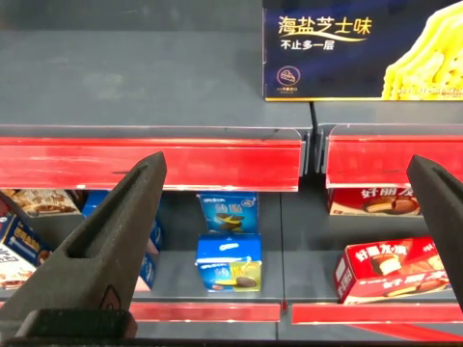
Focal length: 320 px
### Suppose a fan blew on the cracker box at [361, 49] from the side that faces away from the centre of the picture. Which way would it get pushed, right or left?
left

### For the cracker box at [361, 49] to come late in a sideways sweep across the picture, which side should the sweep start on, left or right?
left

